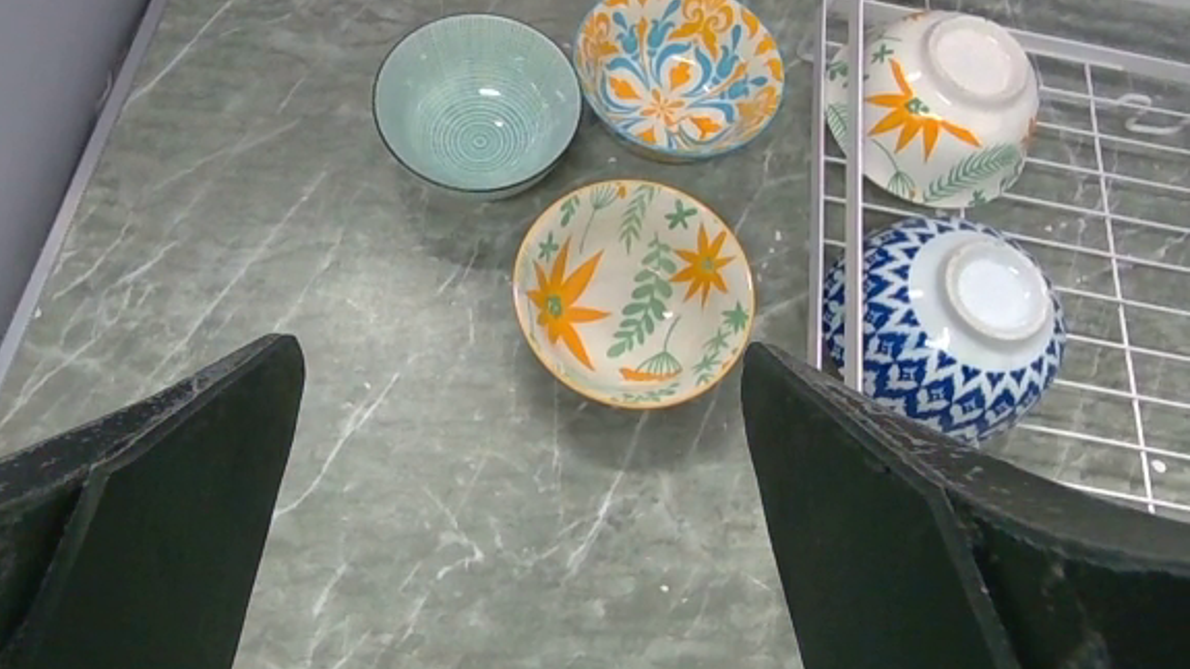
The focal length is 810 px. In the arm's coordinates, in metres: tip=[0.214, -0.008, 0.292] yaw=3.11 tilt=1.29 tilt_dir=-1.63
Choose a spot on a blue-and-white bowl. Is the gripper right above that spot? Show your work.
Blue-and-white bowl: pixel (963, 311)
Where the gripper would land: (488, 520)
Gap right in the picture ≈ 0.207 m
Gap up in the picture ≈ 0.082 m
Picture right, in the arm's axes = (cos(yaw), sin(yaw)) = (cos(3.11), sin(3.11)) = (-1.000, 0.032)
Picture up, in the arm's axes = (-sin(yaw), cos(yaw)) = (-0.032, -1.000)
Move = gap right * picture right + gap up * picture up = 0.207 * (-1.000, 0.032) + 0.082 * (-0.032, -1.000) = (-0.210, -0.075) m
New position = tip + move = (0.214, -0.008) + (-0.210, -0.075) = (0.004, -0.083) m
Length of the move = sqrt((-0.210)^2 + (-0.075)^2) = 0.223 m
Lined up (within 0.02 m)? 0.223 >= 0.02, so no
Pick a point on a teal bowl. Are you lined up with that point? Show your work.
Teal bowl: pixel (474, 98)
Where the gripper would land: (488, 520)
Gap right in the picture ≈ -0.015 m
Gap up in the picture ≈ 0.229 m
Picture right, in the arm's axes = (cos(yaw), sin(yaw)) = (cos(3.11), sin(3.11)) = (-1.000, 0.032)
Picture up, in the arm's axes = (-sin(yaw), cos(yaw)) = (-0.032, -1.000)
Move = gap right * picture right + gap up * picture up = -0.015 * (-1.000, 0.032) + 0.229 * (-0.032, -1.000) = (0.008, -0.229) m
New position = tip + move = (0.214, -0.008) + (0.008, -0.229) = (0.222, -0.237) m
Length of the move = sqrt(0.008^2 + (-0.229)^2) = 0.229 m
Lined up (within 0.02 m)? 0.229 >= 0.02, so no
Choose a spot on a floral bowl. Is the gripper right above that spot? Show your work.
Floral bowl: pixel (632, 280)
Where the gripper would land: (488, 520)
Gap right in the picture ≈ 0.076 m
Gap up in the picture ≈ 0.126 m
Picture right, in the arm's axes = (cos(yaw), sin(yaw)) = (cos(3.11), sin(3.11)) = (-1.000, 0.032)
Picture up, in the arm's axes = (-sin(yaw), cos(yaw)) = (-0.032, -1.000)
Move = gap right * picture right + gap up * picture up = 0.076 * (-1.000, 0.032) + 0.126 * (-0.032, -1.000) = (-0.080, -0.124) m
New position = tip + move = (0.214, -0.008) + (-0.080, -0.124) = (0.134, -0.132) m
Length of the move = sqrt((-0.080)^2 + (-0.124)^2) = 0.148 m
Lined up (within 0.02 m)? 0.148 >= 0.02, so no
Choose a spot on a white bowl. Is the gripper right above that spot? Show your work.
White bowl: pixel (948, 77)
Where the gripper would land: (488, 520)
Gap right in the picture ≈ 0.228 m
Gap up in the picture ≈ 0.209 m
Picture right, in the arm's axes = (cos(yaw), sin(yaw)) = (cos(3.11), sin(3.11)) = (-1.000, 0.032)
Picture up, in the arm's axes = (-sin(yaw), cos(yaw)) = (-0.032, -1.000)
Move = gap right * picture right + gap up * picture up = 0.228 * (-1.000, 0.032) + 0.209 * (-0.032, -1.000) = (-0.235, -0.202) m
New position = tip + move = (0.214, -0.008) + (-0.235, -0.202) = (-0.021, -0.210) m
Length of the move = sqrt((-0.235)^2 + (-0.202)^2) = 0.310 m
Lined up (within 0.02 m)? 0.310 >= 0.02, so no
